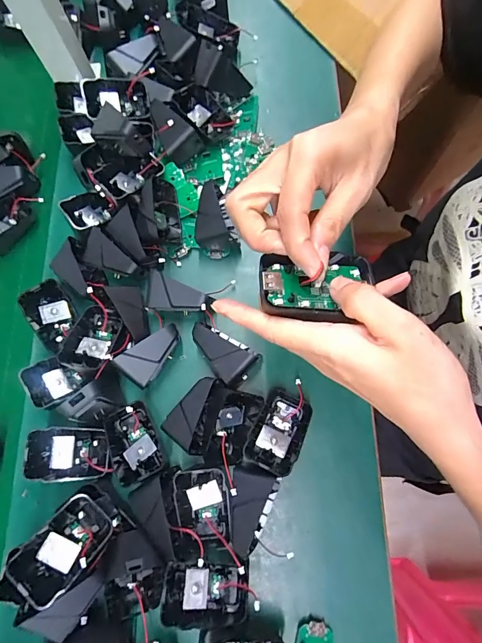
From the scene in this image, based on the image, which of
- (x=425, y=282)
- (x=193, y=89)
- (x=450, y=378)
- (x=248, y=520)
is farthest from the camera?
(x=193, y=89)

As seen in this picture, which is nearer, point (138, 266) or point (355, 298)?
point (355, 298)

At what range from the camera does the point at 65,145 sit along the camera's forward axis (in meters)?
0.419

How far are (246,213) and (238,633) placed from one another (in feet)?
1.035

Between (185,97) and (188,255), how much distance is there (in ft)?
0.599

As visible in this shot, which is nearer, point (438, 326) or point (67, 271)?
point (438, 326)

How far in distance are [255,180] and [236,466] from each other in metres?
0.245

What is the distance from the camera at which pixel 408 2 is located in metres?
0.321

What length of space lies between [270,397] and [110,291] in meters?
0.188

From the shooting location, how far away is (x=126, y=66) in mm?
450

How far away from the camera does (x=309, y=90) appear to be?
1.509 feet

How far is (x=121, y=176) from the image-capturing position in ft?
1.304

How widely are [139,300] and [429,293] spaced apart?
27.0cm

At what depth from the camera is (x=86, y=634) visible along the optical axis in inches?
11.34

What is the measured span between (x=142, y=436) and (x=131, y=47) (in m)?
0.448

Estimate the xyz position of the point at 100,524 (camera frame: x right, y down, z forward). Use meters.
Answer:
(-0.116, 0.167, 0.300)

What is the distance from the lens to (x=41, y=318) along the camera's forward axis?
0.374 metres

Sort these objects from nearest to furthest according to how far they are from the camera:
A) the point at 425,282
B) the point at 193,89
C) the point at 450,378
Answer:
the point at 450,378, the point at 425,282, the point at 193,89

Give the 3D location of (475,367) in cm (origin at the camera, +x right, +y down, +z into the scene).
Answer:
(16.9, 3.3, 26.3)

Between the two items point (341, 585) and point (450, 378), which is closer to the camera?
point (450, 378)

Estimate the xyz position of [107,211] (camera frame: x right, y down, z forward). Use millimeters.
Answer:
(-152, -126, 413)

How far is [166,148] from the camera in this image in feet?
1.302

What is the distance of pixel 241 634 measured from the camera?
285 millimetres
